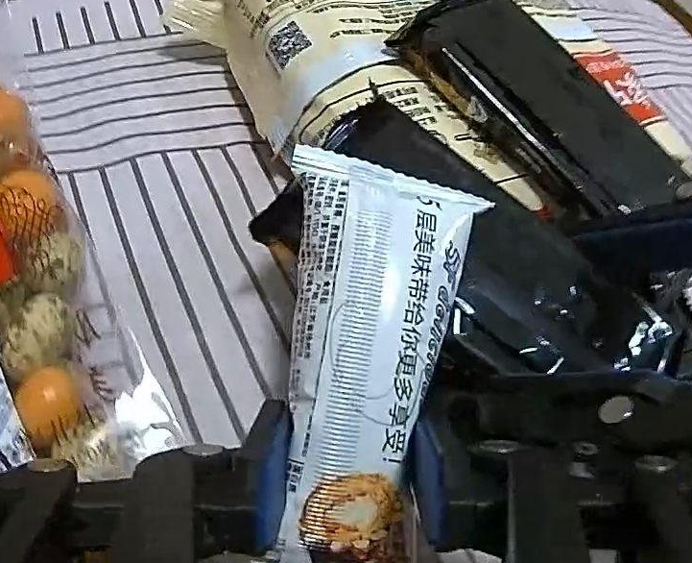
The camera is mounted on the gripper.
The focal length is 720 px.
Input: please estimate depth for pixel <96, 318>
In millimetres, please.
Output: Approx. 183 millimeters
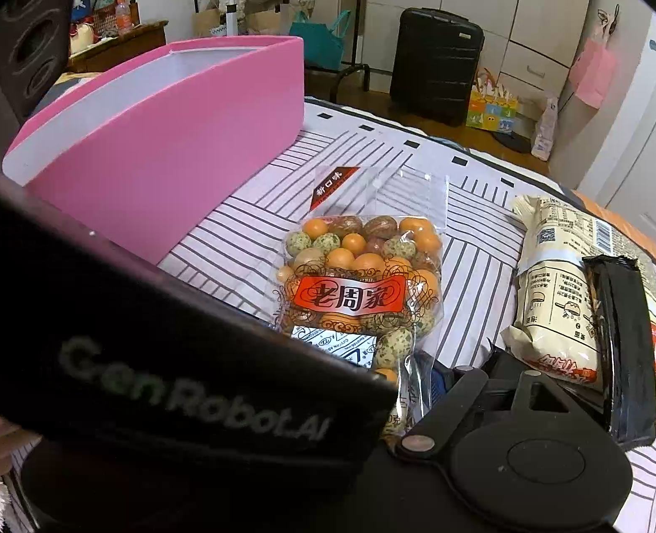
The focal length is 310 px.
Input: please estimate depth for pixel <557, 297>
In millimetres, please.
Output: Approx. 149 millimeters
